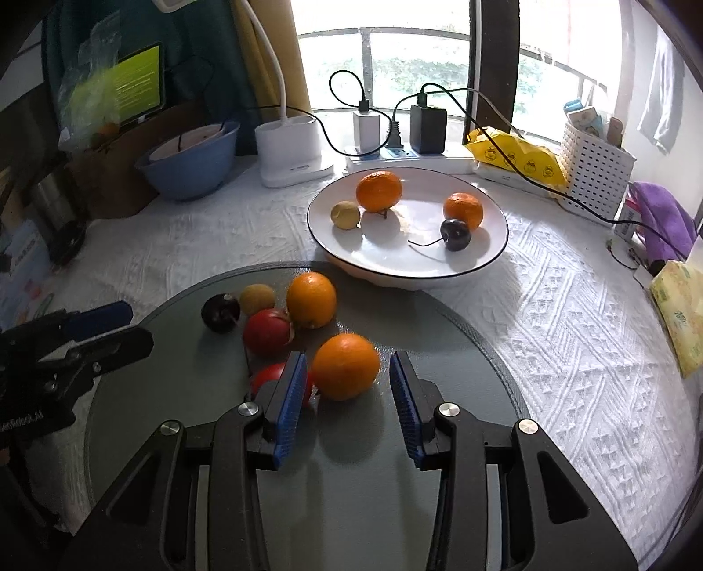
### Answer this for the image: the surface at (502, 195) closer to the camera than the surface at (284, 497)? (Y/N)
N.

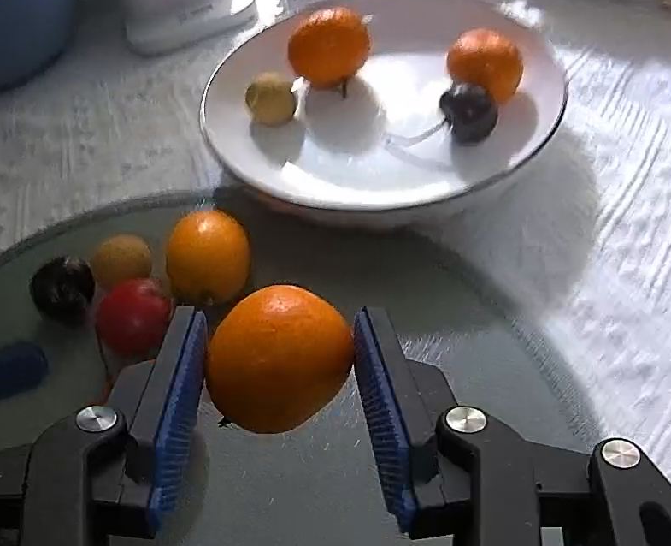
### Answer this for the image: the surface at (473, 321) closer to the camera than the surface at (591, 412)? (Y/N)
N.

